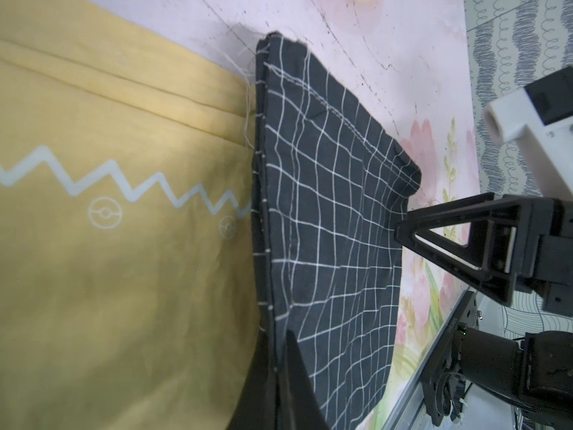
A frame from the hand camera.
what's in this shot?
A dark checked cloth lies partly over a yellow cloth with a pale zigzag on a floral surface, with black gripper fingers at the bottom and another robot arm's gripper on the right.
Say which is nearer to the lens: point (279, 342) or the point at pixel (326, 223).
Of point (279, 342) and the point at pixel (326, 223), the one in front from the camera's view is point (279, 342).
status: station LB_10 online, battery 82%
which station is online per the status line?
LB_10
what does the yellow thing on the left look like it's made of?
It looks like fabric.
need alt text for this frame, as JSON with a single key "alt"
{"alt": "Two robot grippers near a dark checked cloth and a yellow cloth on a floral surface"}
